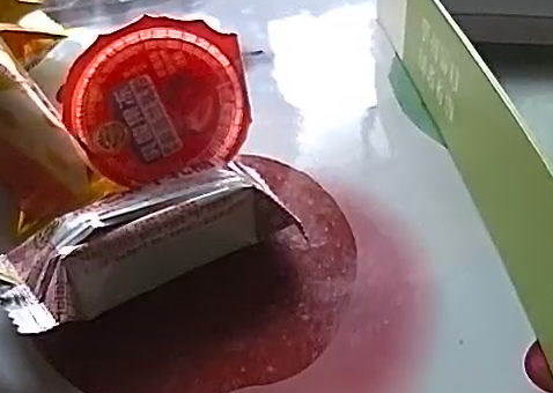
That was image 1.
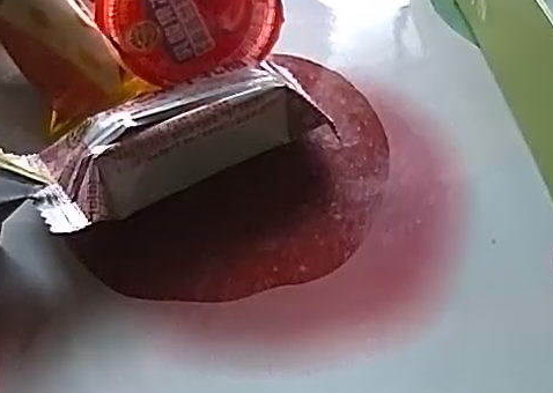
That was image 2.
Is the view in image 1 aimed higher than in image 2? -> yes
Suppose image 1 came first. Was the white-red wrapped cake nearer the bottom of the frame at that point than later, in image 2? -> yes
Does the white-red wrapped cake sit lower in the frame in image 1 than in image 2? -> yes
